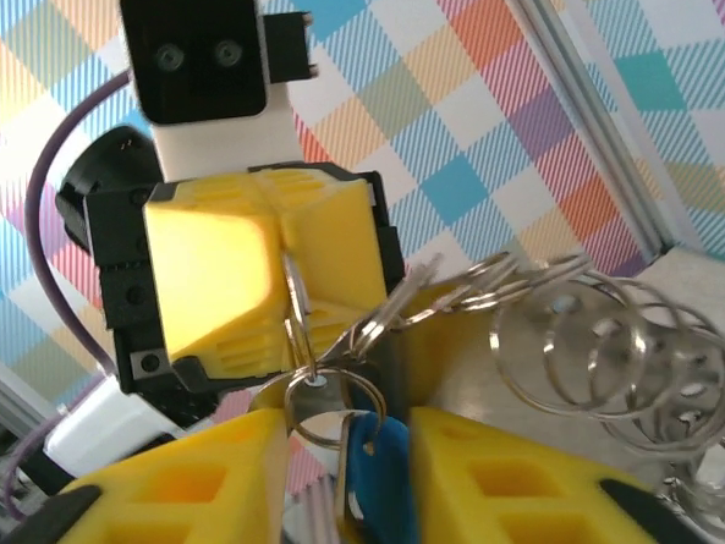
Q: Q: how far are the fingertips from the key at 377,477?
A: 1.0cm.
